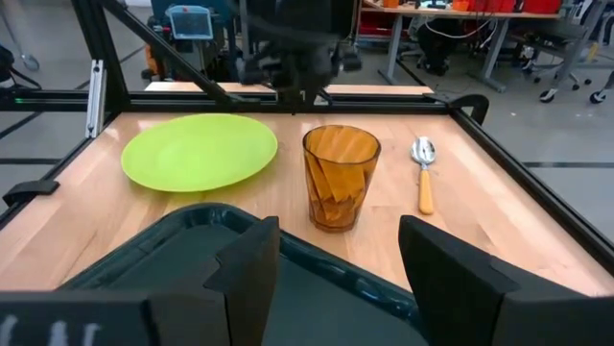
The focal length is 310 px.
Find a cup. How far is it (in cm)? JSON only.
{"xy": [342, 178], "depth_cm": 32.4}
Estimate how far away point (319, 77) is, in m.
0.38
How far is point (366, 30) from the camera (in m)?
3.65
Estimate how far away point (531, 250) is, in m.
0.36
